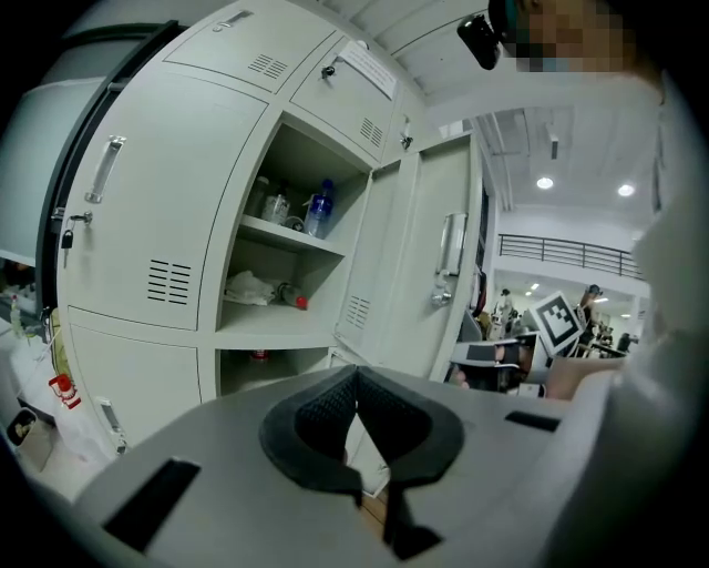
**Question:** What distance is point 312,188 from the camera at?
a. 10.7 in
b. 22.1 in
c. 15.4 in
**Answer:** b. 22.1 in

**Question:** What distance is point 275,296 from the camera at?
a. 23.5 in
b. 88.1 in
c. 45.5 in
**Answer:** a. 23.5 in

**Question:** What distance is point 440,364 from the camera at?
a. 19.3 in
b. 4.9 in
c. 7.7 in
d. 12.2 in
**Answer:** c. 7.7 in

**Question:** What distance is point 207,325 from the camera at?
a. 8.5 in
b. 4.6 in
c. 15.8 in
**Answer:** a. 8.5 in

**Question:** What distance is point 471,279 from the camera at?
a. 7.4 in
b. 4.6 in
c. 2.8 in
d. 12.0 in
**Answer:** a. 7.4 in

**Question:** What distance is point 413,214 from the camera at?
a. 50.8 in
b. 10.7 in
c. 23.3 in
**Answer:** b. 10.7 in

